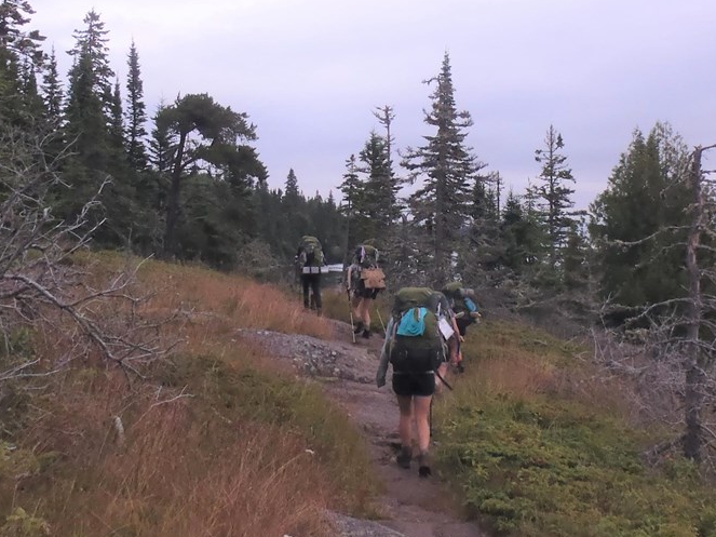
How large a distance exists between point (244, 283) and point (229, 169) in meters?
18.6

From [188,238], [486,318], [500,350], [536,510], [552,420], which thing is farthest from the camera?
[188,238]

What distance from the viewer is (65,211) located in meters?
32.7

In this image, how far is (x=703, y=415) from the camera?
27.9ft

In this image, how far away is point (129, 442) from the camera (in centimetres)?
523

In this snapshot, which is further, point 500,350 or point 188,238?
point 188,238

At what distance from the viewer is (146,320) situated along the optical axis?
7.71 m

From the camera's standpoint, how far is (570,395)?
11709 millimetres

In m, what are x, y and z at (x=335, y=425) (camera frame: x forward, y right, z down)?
(7.60, -0.19, 1.43)

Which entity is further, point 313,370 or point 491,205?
point 491,205

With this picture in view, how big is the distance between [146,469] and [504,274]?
27530mm

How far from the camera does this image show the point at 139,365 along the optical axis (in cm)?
664

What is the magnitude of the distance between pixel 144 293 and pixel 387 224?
25.1 meters

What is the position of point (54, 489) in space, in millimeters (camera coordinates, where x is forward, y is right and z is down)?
(4218, -1472, 1082)

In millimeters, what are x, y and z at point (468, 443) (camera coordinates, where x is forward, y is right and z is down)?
(7757, 1056, 1662)

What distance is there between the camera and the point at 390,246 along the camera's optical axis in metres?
28.3

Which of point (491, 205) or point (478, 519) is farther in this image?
point (491, 205)

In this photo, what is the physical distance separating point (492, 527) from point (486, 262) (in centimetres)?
2842

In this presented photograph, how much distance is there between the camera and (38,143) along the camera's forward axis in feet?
21.3

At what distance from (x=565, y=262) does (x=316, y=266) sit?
23.5 m

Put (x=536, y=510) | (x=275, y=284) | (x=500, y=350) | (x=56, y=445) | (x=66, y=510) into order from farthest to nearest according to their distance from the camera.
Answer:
(x=275, y=284)
(x=500, y=350)
(x=536, y=510)
(x=56, y=445)
(x=66, y=510)

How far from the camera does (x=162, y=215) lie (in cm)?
4310

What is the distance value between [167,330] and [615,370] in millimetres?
4756
